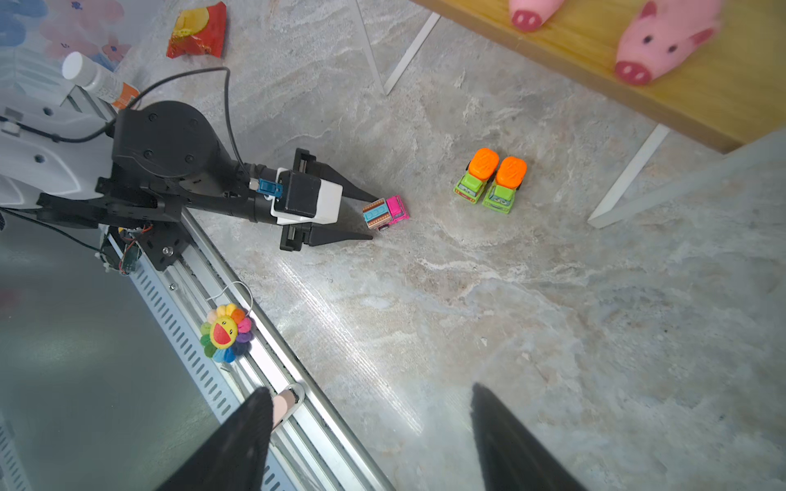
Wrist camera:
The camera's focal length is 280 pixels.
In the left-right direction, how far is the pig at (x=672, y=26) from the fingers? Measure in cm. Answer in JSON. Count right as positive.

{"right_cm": 14.2}

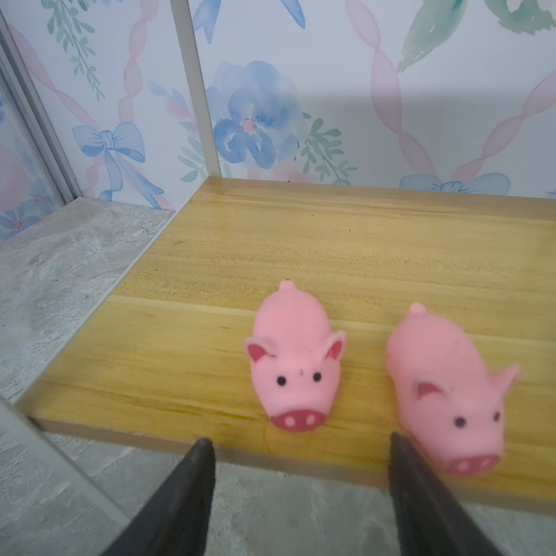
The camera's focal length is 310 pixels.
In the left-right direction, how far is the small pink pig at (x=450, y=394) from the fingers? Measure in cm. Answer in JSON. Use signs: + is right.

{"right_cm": 4.3}

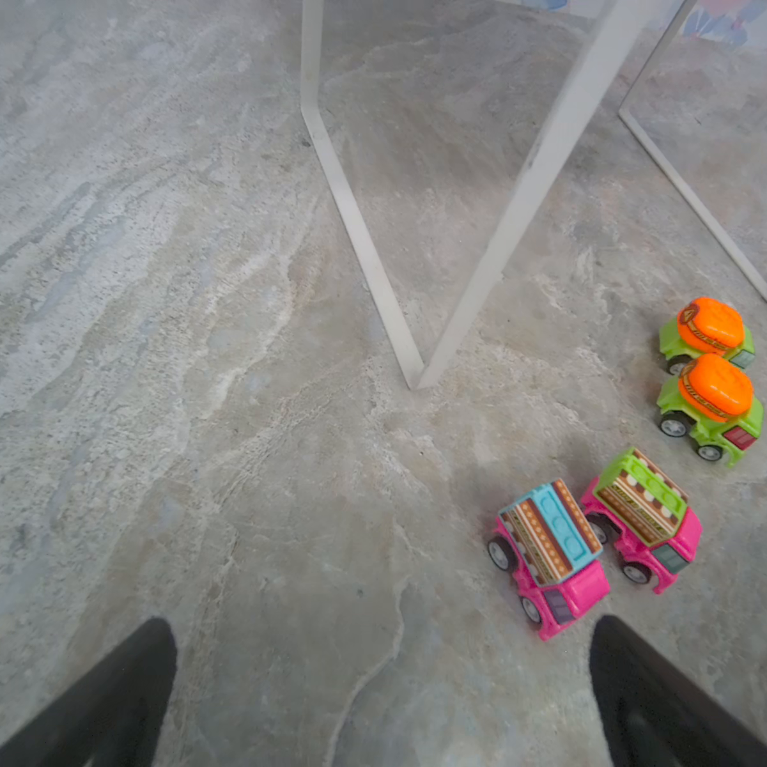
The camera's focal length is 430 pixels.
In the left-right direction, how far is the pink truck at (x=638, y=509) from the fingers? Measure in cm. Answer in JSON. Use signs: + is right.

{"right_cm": 10.4}

